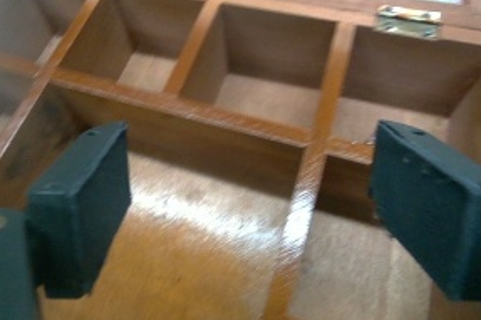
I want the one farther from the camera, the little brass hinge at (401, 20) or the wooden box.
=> The wooden box is more distant.
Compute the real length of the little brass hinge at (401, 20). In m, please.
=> Probably 0.026 m.
